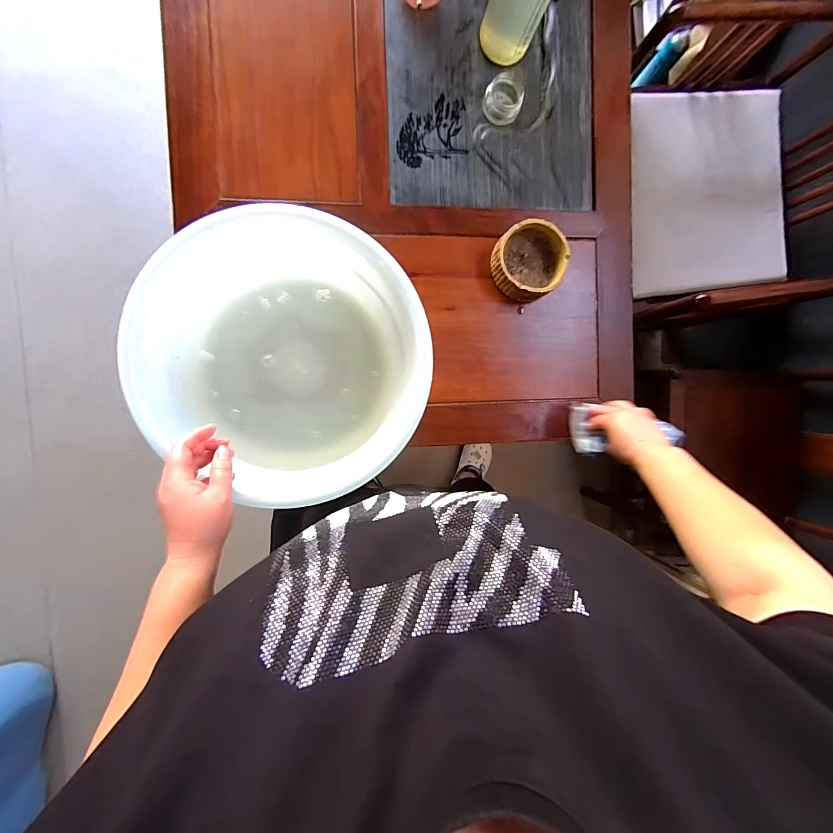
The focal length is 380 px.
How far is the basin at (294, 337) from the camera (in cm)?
53.7
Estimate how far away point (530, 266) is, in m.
0.630
